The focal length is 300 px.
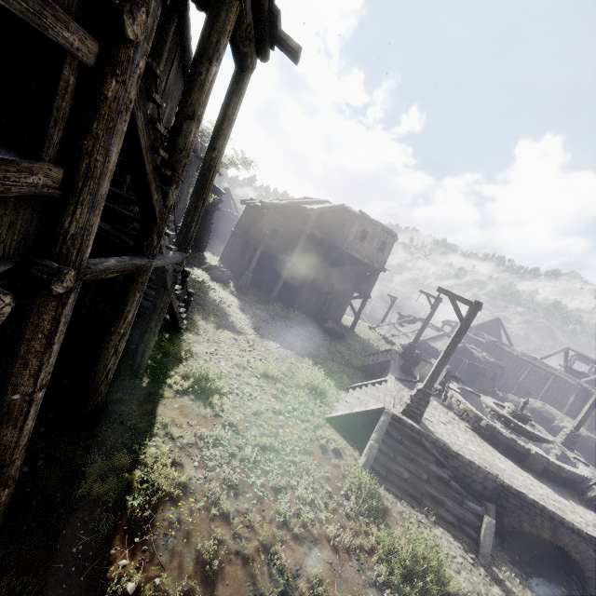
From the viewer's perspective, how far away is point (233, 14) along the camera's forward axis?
5.01 metres

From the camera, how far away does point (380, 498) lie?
8117 mm

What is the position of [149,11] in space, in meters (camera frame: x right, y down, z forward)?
(-1.54, -2.97, 3.09)

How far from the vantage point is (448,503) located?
8.91 meters

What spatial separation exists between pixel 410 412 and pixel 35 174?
457 inches

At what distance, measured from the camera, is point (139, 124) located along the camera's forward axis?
3879 millimetres

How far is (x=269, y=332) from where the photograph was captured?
17.3m

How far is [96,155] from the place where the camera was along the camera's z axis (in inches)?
128

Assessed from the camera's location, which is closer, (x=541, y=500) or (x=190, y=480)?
(x=190, y=480)

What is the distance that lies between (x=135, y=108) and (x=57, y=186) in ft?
4.66

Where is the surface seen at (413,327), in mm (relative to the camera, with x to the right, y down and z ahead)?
(13339, 3402, 34562)

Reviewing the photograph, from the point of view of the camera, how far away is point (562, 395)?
107 feet

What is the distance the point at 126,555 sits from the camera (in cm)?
481

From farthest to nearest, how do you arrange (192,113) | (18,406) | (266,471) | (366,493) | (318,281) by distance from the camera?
(318,281), (366,493), (266,471), (192,113), (18,406)

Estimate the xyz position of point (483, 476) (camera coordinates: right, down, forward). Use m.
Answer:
(5.93, 5.69, 9.51)

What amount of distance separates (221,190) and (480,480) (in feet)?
91.8

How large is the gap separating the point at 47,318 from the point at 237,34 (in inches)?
241

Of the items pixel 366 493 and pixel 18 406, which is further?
pixel 366 493

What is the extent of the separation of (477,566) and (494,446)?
5.71 meters

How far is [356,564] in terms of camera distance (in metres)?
6.21

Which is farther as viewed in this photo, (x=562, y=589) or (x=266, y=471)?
(x=562, y=589)

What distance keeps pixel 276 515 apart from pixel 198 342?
7495 millimetres

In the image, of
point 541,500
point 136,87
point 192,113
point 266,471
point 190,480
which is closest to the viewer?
point 136,87
